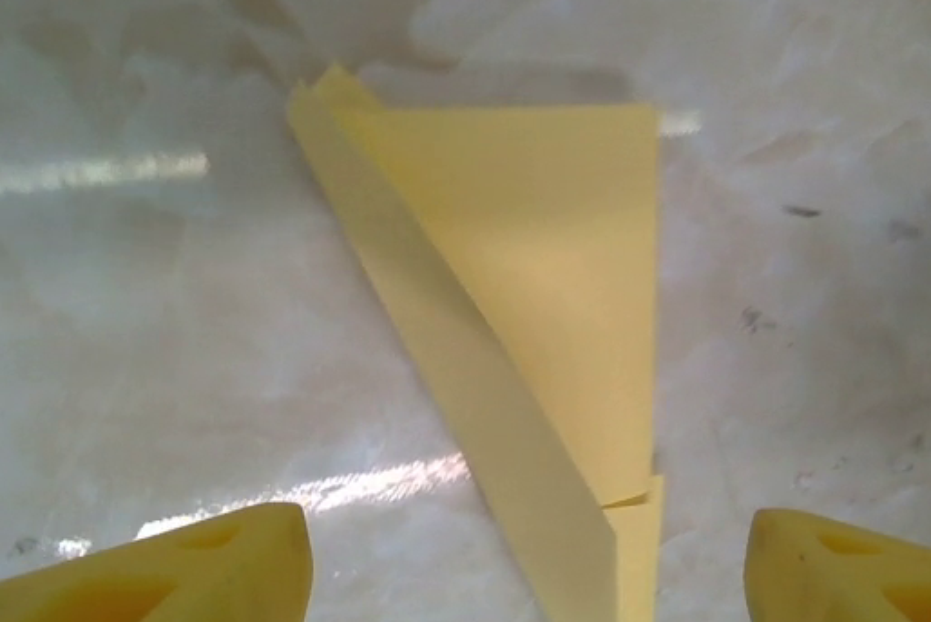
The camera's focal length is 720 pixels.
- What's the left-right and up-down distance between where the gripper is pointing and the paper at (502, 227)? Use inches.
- 0.3 inches to the left and 0.4 inches up.
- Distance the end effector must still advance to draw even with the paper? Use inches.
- Approximately 3.3 inches.
